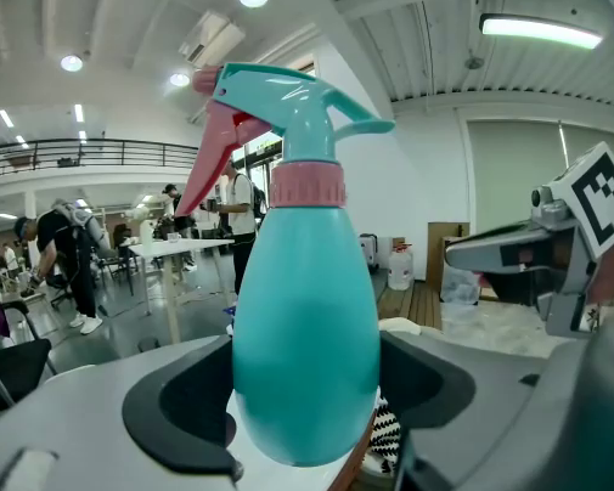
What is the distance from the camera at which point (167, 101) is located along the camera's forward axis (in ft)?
12.971

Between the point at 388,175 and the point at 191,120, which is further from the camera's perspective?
the point at 191,120

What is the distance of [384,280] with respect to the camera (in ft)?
7.578

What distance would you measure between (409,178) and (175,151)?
6.240 meters

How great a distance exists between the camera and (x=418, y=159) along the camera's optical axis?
2319mm

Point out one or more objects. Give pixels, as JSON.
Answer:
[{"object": "spray bottle", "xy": [305, 326]}]

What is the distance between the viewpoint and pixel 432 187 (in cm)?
229.6

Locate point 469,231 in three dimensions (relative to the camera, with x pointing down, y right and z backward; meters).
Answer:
(-0.194, 2.257, -2.077)

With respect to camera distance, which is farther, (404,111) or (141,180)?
(141,180)

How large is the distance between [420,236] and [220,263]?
103.72 inches

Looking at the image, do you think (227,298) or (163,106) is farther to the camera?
(163,106)

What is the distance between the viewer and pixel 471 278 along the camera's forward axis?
176.7cm

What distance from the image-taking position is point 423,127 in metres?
2.170

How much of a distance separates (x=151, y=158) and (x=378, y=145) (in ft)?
18.984

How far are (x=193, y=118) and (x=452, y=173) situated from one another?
276.47 inches

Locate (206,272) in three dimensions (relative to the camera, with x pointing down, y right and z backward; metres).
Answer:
(0.500, -1.832, -3.063)

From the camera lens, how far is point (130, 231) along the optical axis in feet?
12.710

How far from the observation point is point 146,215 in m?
0.976
